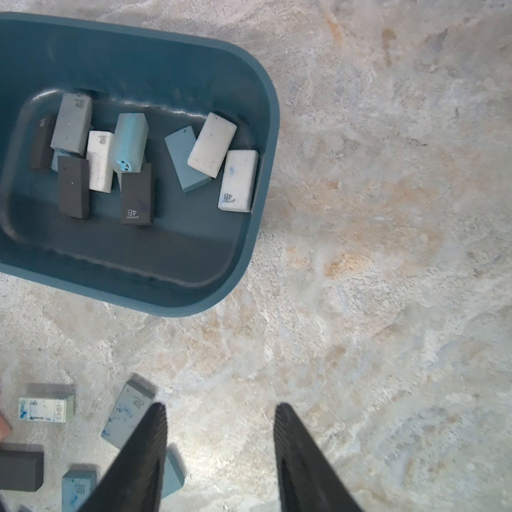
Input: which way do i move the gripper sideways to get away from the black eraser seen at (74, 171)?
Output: right
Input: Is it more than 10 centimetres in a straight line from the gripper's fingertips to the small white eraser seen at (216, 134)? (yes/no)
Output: Yes.
